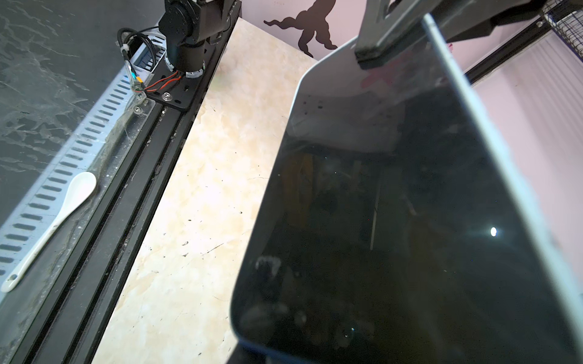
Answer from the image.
**How much more remote from the camera is the point at column 96, row 30 than the point at column 76, row 227? Answer in inches.**
4.5 inches

**How much more remote from the camera is the point at column 101, row 262 than the point at column 449, row 57? Answer in inches.**
6.9 inches

**How much more remote from the camera is the point at column 513, row 55 than the point at column 288, row 165? Answer in inches.**
19.2 inches

**I'd like to know the distance between the point at column 288, row 165 and the point at column 96, row 30. Answer in inches.**
18.9 inches

**How far do you reckon the point at column 101, row 262 is from the point at column 76, row 227? Answer in inches.**
1.9 inches

**Say how far the point at column 513, row 55 is from the point at column 449, row 57. Answer in inches.**
33.2 inches

